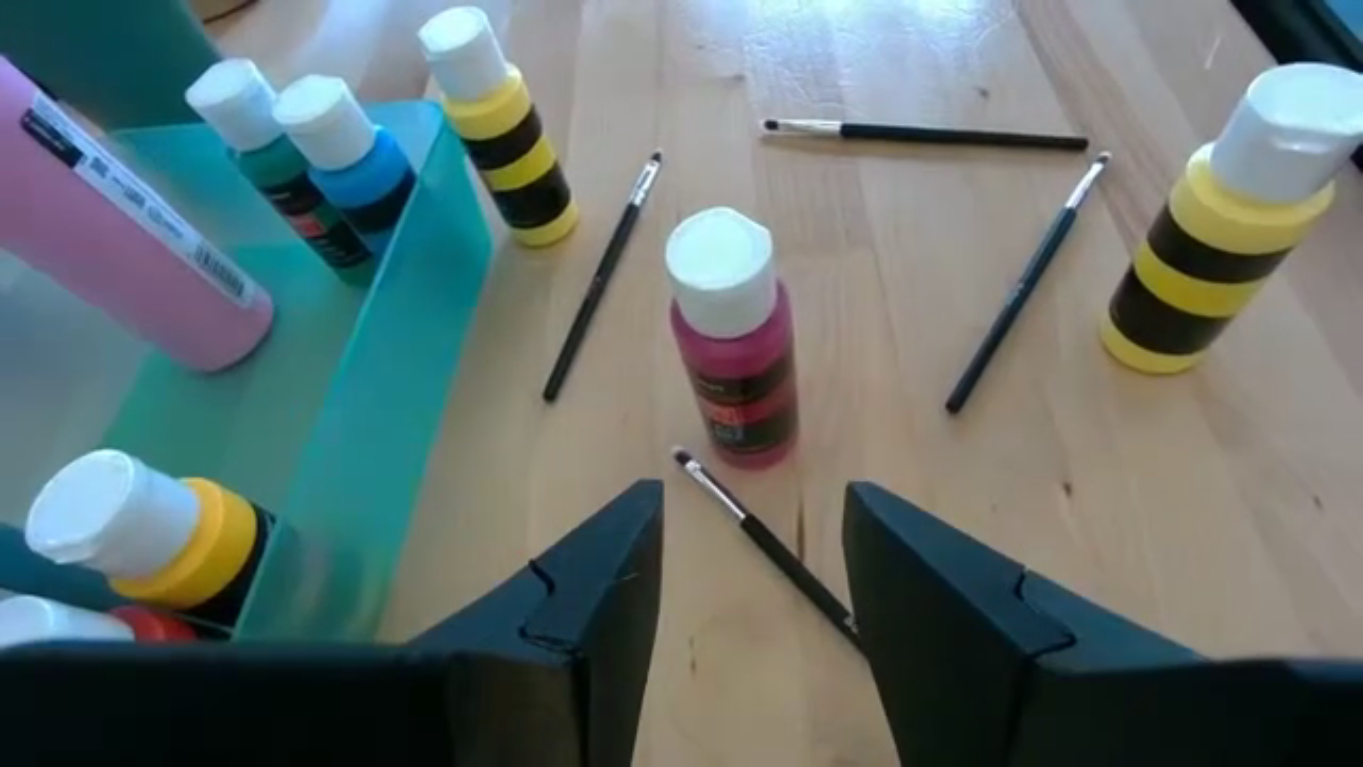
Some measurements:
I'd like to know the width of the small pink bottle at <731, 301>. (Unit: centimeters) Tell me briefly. 3.1 cm, roughly.
